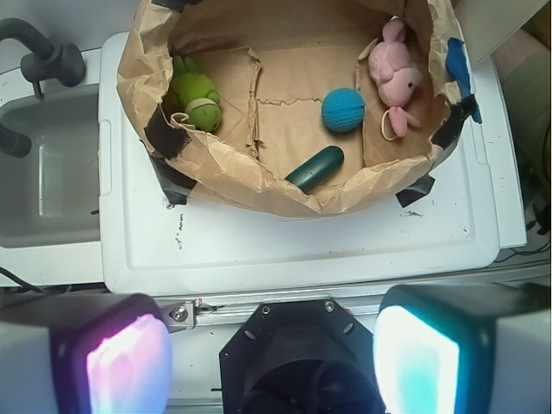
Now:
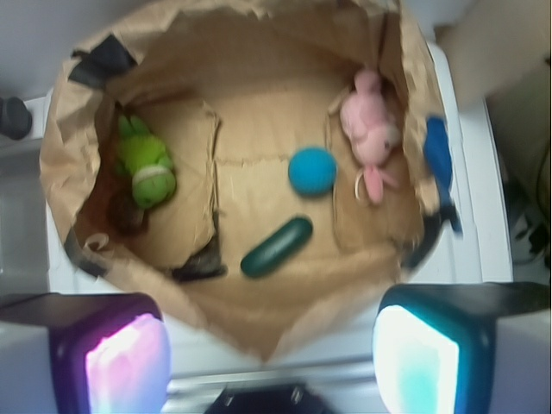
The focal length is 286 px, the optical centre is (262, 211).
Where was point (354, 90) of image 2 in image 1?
[381, 41]
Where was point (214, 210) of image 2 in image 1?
[255, 141]
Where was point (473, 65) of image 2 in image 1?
[483, 24]
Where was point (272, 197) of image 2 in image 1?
[306, 134]
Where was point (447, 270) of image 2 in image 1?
[464, 203]
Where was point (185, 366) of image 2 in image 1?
[223, 284]
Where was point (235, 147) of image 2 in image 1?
[274, 90]
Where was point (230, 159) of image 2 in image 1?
[269, 100]
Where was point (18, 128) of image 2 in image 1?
[75, 71]
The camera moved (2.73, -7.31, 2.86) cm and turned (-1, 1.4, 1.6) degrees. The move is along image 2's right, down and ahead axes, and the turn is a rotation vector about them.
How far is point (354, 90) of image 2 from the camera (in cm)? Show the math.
In image 1: (381, 41)
Lens distortion: too large to triangulate
Depth by eye ~ 24.4 cm
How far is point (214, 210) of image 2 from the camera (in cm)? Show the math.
In image 1: (255, 141)
Lens distortion: small
With the camera's turn undone = (255, 141) rotated by (1, -1.4, -1.6) degrees = (246, 136)
Shift in y = 136 - 210 = -74 px
Pixels from centre = 136 - 211 = -75 px
Depth = (focal length * move down - pixels from centre * move ahead) / shift = (286 * (-7.31) - (-75) * 2.86) / (-74) = (-2090.66 - (-214.5)) / (-74) = -1876.16 / (-74) = 25.4 cm
